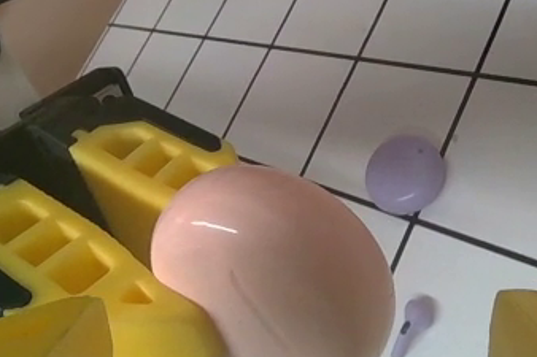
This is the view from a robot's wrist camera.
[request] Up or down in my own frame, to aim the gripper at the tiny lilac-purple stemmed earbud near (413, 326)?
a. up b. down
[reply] b.
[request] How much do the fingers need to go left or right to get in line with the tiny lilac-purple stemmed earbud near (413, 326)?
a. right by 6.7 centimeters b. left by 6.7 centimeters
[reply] a.
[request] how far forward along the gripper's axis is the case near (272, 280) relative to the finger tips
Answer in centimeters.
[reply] 1.4 centimeters
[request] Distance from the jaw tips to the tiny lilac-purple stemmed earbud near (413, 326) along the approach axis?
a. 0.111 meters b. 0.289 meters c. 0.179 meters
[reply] c.
